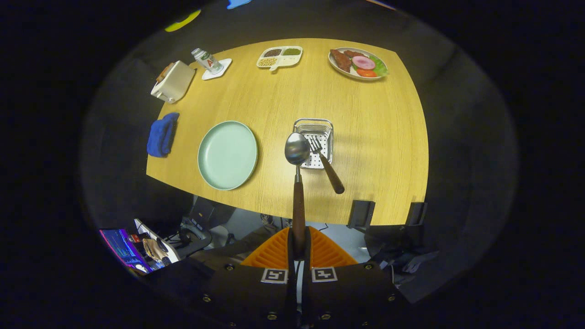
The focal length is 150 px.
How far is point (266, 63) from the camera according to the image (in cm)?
38.9

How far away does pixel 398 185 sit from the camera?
0.316 m

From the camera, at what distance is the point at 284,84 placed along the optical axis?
0.386m

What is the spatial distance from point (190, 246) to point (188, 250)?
0.072 m

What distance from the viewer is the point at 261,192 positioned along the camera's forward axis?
15.04 inches

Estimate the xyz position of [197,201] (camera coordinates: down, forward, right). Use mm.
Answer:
(256, 896, -717)

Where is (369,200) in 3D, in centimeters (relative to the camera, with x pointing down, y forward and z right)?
(8.6, 33.1, 17.9)

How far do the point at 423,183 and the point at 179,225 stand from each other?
2.065 metres

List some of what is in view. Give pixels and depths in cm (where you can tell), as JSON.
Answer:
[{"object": "bench", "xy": [365, 137], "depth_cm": 33.8}, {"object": "pale green plate", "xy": [227, 154], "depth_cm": 39.9}, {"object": "spoon", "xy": [297, 151], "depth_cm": 17.9}, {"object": "wire cutlery holder", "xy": [314, 132]}, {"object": "fork", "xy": [327, 164]}]

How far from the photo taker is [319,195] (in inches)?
14.00

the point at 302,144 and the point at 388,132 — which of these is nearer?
the point at 302,144

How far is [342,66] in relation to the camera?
0.334 meters

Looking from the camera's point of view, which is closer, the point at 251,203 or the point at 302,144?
the point at 302,144

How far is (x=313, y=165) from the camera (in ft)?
1.142

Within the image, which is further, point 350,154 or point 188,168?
point 188,168

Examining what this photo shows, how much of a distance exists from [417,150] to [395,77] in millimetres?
297

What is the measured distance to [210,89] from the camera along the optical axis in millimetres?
441

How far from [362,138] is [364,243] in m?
1.139
